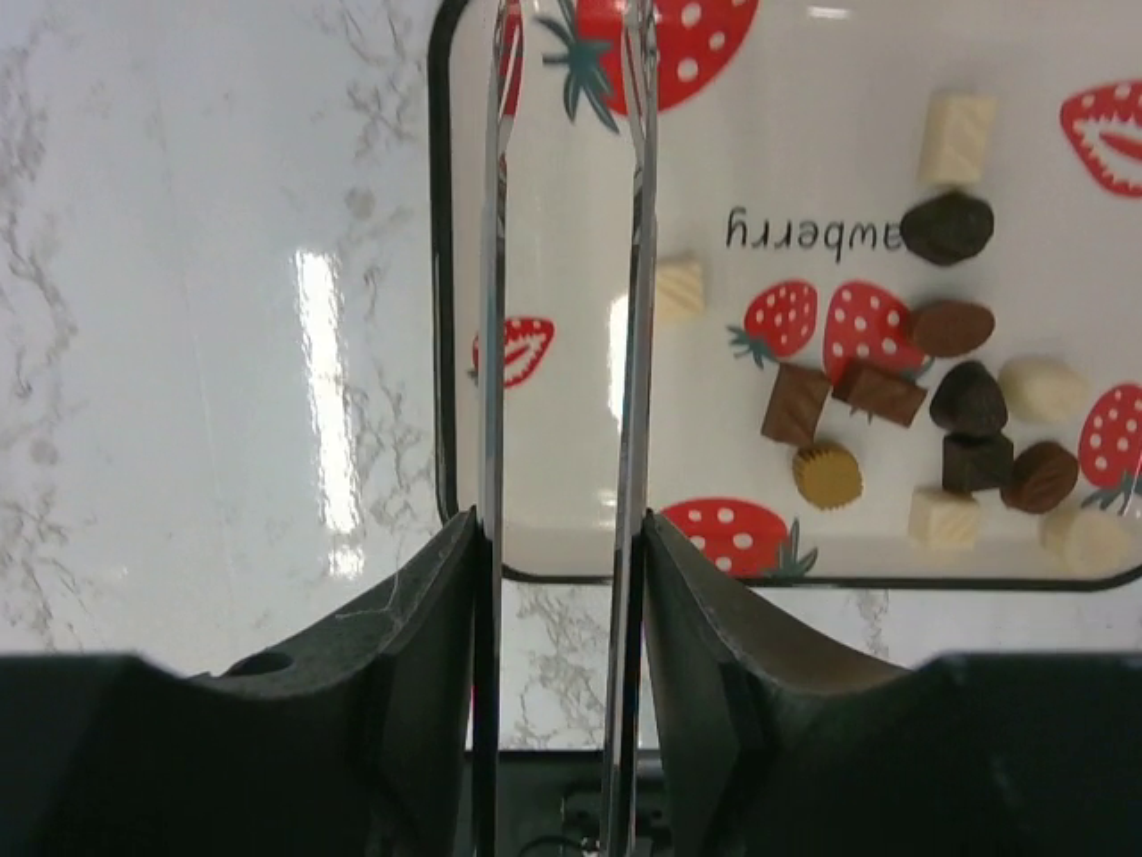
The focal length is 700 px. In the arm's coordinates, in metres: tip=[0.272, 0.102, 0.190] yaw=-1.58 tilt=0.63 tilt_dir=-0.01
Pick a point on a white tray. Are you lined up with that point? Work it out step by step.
White tray: at (807, 129)
Spot straight below the gripper: (561, 387)
Error right in the image ≈ 0.104 m
Error up in the image ≈ 0.109 m
Image right, in the arm's axes = (cos(yaw), sin(yaw)) = (cos(-1.58), sin(-1.58)) = (-0.009, -1.000)
Image up, in the arm's axes = (-sin(yaw), cos(yaw)) = (1.000, -0.009)
Move = error right * image right + error up * image up = 0.104 * (-0.009, -1.000) + 0.109 * (1.000, -0.009) = (0.108, -0.105) m
Target = tip + move = (0.272, 0.102) + (0.108, -0.105) = (0.380, -0.003) m
Length of the move = sqrt(0.108^2 + (-0.105)^2) = 0.151 m
Lined up (within 0.02 m)? 0.151 >= 0.02, so no
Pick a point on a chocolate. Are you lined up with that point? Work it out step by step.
Chocolate: at (1044, 477)
Spot straight below the gripper: (561, 387)
Error right in the image ≈ 0.221 m
Error up in the image ≈ -0.042 m
Image right, in the arm's axes = (cos(yaw), sin(yaw)) = (cos(-1.58), sin(-1.58)) = (-0.009, -1.000)
Image up, in the arm's axes = (-sin(yaw), cos(yaw)) = (1.000, -0.009)
Move = error right * image right + error up * image up = 0.221 * (-0.009, -1.000) + (-0.042) * (1.000, -0.009) = (-0.044, -0.221) m
Target = tip + move = (0.272, 0.102) + (-0.044, -0.221) = (0.228, -0.119) m
Length of the move = sqrt((-0.044)^2 + (-0.221)^2) = 0.225 m
Lined up (within 0.02 m)? 0.225 >= 0.02, so no
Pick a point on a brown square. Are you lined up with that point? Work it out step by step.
Brown square: at (803, 388)
Spot straight below the gripper: (561, 387)
Error right in the image ≈ 0.106 m
Error up in the image ≈ 0.001 m
Image right, in the arm's axes = (cos(yaw), sin(yaw)) = (cos(-1.58), sin(-1.58)) = (-0.009, -1.000)
Image up, in the arm's axes = (-sin(yaw), cos(yaw)) = (1.000, -0.009)
Move = error right * image right + error up * image up = 0.106 * (-0.009, -1.000) + 0.001 * (1.000, -0.009) = (0.000, -0.106) m
Target = tip + move = (0.272, 0.102) + (0.000, -0.106) = (0.272, -0.004) m
Length of the move = sqrt(0.000^2 + (-0.106)^2) = 0.106 m
Lined up (within 0.02 m)? 0.106 >= 0.02, so no
